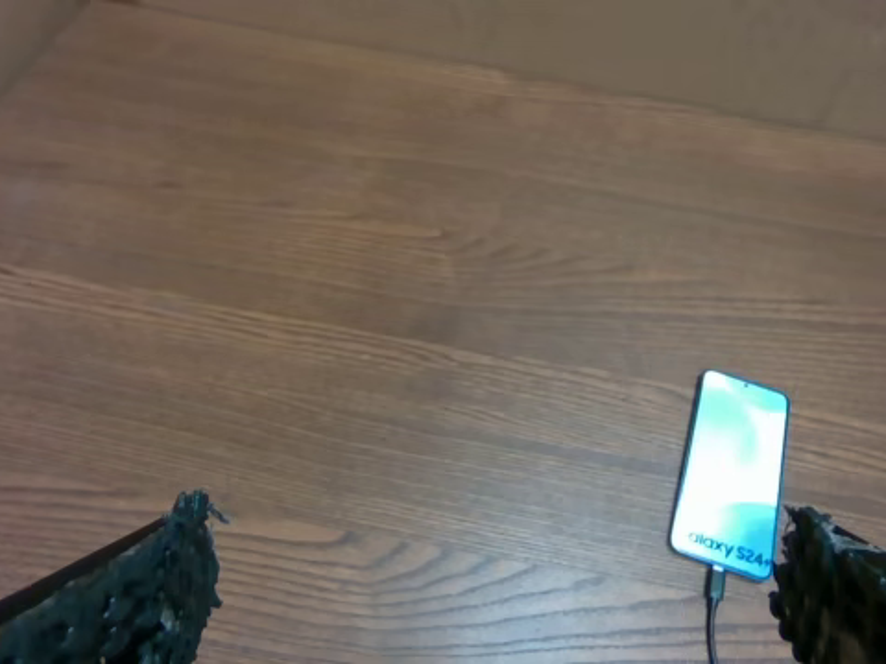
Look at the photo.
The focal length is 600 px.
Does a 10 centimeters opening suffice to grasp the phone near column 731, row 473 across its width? Yes
